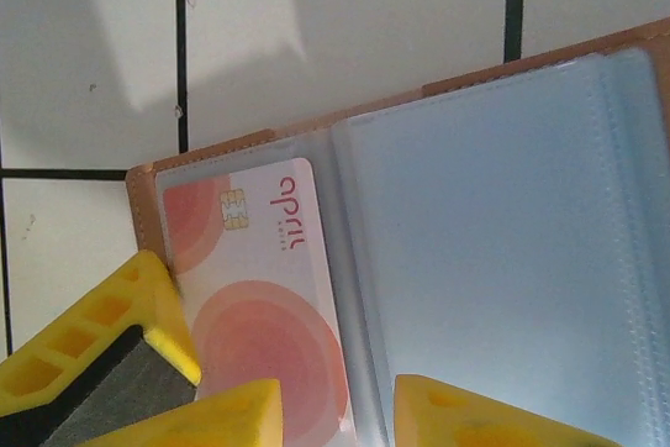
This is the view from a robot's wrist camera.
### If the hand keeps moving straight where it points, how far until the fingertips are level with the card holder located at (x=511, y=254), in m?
About 0.028 meters.

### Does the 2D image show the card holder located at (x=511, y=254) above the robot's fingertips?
Yes.

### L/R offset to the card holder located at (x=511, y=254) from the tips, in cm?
Right by 4.0 centimeters.

